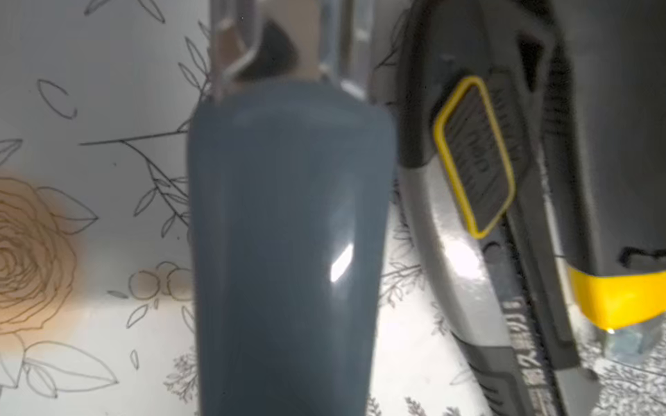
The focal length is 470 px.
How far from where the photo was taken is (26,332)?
11.8 centimetres

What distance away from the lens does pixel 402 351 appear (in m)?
0.146

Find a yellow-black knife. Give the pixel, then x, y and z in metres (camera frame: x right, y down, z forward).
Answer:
[608, 83], at (0.064, -0.028, 0.120)

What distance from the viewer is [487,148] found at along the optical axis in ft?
0.352

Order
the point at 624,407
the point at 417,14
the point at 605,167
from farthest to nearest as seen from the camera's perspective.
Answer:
1. the point at 624,407
2. the point at 605,167
3. the point at 417,14

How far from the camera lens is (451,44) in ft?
0.340

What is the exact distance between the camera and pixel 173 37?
0.354 feet

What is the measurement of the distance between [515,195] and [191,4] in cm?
8.8

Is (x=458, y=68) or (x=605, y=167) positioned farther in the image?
(x=605, y=167)

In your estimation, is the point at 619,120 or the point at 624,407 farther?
the point at 624,407

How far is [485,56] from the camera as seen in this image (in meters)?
0.106

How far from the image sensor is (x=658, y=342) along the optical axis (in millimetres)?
158

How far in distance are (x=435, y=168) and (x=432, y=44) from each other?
2.5cm

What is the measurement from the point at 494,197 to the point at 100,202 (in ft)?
0.313

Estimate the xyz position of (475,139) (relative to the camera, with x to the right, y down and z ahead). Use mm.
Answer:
(30, -14, 106)

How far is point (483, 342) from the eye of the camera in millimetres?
132

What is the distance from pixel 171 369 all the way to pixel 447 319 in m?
0.079

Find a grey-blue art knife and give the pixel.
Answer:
(284,243)

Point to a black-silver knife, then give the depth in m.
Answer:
(492, 229), 0.121 m

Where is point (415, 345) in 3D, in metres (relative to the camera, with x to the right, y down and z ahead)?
(0.024, 0.039, 0.147)
